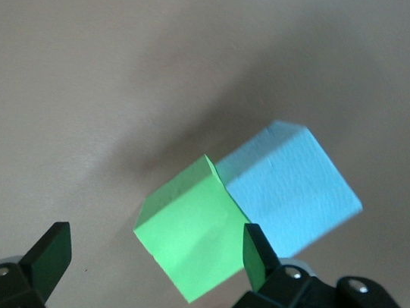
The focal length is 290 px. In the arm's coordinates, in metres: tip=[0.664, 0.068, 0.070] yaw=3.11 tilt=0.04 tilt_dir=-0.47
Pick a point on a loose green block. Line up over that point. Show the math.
Loose green block: pixel (191, 243)
Going straight down, the gripper lands at: (159, 228)
Offset right in the image ≈ 0.019 m
Offset up in the image ≈ -0.010 m
Image right, in the arm's axes = (cos(yaw), sin(yaw)) = (cos(3.11), sin(3.11)) = (-1.000, 0.032)
Image up, in the arm's axes = (-sin(yaw), cos(yaw)) = (-0.032, -1.000)
Move = offset right * image right + offset up * image up = 0.019 * (-1.000, 0.032) + (-0.010) * (-0.032, -1.000) = (-0.019, 0.011) m
Goal = tip + move = (0.664, 0.068) + (-0.019, 0.011) = (0.645, 0.079) m
Distance to move = sqrt((-0.019)^2 + 0.011^2) = 0.022 m
Lined up to begin with (within 0.02 m)? 0.022 >= 0.02, so no
